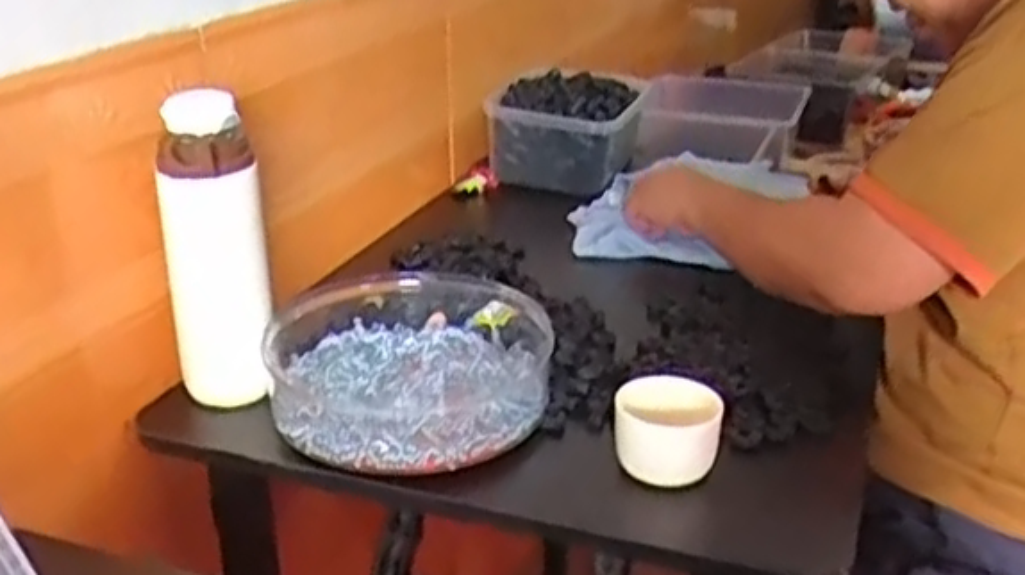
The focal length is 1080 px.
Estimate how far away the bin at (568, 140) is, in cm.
128.1
